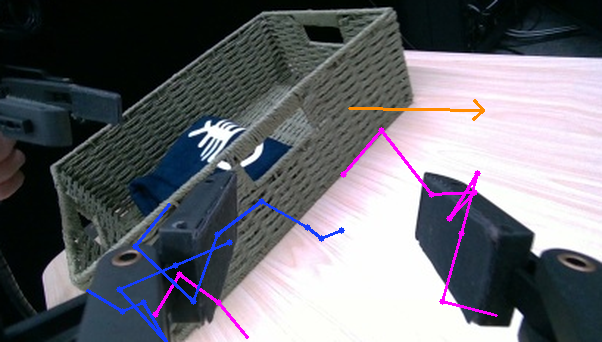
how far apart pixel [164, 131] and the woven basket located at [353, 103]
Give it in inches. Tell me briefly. approx 11.4 in
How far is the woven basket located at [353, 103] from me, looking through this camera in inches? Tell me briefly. 13.6 in from the camera.
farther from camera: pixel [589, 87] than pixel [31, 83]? yes
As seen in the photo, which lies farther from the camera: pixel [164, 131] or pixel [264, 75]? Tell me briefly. Looks like pixel [264, 75].
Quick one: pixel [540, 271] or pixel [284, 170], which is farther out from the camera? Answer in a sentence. I think pixel [284, 170].
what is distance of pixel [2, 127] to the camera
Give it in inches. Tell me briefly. Roughly 7.4 in.
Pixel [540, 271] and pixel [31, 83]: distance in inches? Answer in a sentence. My estimate is 12.7 in.
